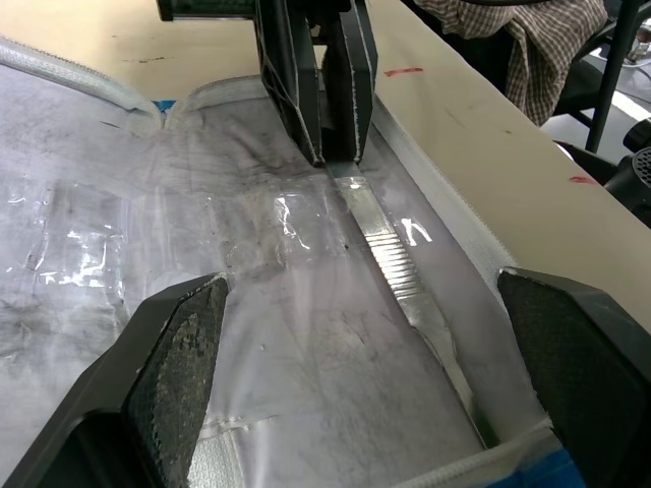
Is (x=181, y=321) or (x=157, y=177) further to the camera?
(x=157, y=177)

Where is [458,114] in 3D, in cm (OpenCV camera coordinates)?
(5.8, -5.6, 17.5)

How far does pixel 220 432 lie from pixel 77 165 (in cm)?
9.0

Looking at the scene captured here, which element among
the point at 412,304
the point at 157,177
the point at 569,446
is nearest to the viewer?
the point at 569,446

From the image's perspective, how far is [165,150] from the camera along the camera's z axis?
0.445 ft

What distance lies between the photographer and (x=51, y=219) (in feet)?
0.34

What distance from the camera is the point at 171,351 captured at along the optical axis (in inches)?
2.59

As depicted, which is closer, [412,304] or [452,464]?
[452,464]

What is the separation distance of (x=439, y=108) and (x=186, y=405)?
0.16 metres

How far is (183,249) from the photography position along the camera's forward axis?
0.358 feet

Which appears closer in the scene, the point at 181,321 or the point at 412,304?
the point at 181,321

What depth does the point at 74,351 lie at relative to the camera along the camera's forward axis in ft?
0.29

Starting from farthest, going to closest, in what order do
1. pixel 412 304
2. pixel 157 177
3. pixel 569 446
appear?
pixel 157 177
pixel 412 304
pixel 569 446

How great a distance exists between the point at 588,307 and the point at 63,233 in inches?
4.71

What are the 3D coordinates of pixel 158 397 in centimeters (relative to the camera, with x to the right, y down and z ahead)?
(-2.6, 2.4, 6.1)

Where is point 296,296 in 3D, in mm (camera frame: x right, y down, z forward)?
(-8, 14, 103)

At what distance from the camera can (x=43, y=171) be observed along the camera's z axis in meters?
0.11

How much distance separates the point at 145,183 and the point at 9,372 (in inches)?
2.42

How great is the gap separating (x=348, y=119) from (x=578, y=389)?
102 mm

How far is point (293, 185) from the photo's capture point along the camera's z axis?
12.8cm

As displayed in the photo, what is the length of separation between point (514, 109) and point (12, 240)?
19.0 cm

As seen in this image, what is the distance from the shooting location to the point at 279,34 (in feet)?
0.42

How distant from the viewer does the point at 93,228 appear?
0.351ft
